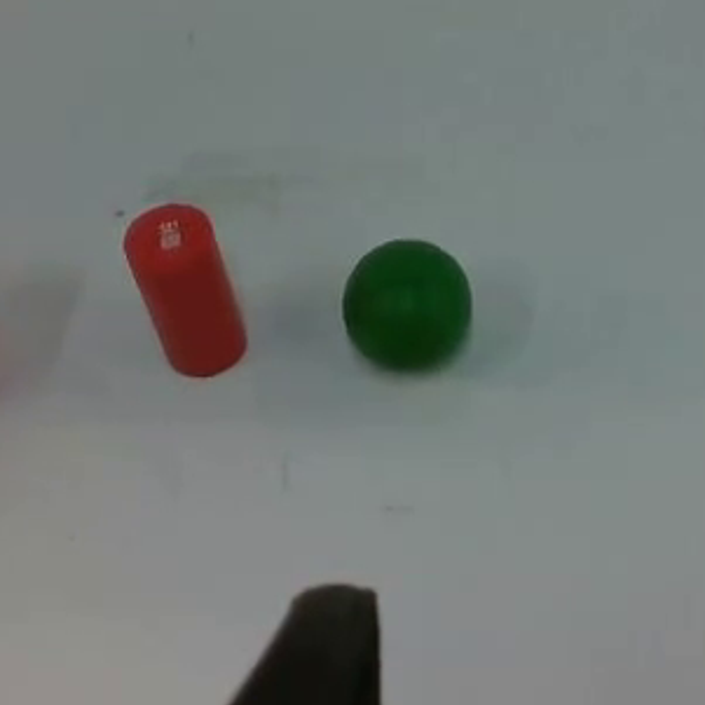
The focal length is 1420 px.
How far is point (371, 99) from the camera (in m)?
0.573
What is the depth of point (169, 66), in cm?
59.4
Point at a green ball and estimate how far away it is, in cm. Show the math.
Location: (406, 300)
Endpoints: (406, 240), (406, 368)
Size in pixels = 368 - 240 = 128 px
Real size ≈ 4.3 cm
Distance = focal length × real size / size in pixels = 1420 × 4.3 / 128 = 47.7 cm
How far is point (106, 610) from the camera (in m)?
0.433
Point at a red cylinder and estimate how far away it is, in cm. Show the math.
Location: (172, 249)
Endpoints: (145, 304), (227, 277)
Size in pixels = √((227 - 145)² + (304 - 277)²) = 86 px
Real size ≈ 2.7 cm
Distance = focal length × real size / size in pixels = 1420 × 2.7 / 86 = 44.6 cm
